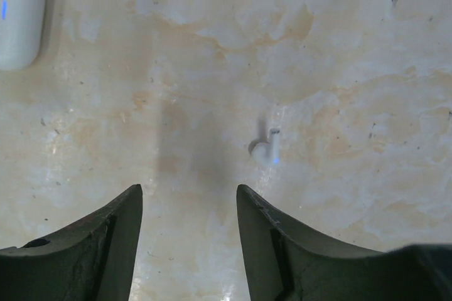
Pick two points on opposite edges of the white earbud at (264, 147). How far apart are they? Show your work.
True span ≈ 1.8 cm
Opposite edges: (253, 147), (279, 147)
Span in the image = 279 - 253 = 26 px
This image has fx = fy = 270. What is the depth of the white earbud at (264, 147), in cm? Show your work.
Distance = focal length · true span / span in the image = 270 · 1.8 / 26 = 18.7 cm
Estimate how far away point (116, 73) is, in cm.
18.1
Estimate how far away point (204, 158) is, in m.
0.192
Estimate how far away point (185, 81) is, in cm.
18.0
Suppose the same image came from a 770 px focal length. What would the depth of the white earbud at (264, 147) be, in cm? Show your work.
Distance = focal length · true span / span in the image = 770 · 1.8 / 26 = 53.3 cm
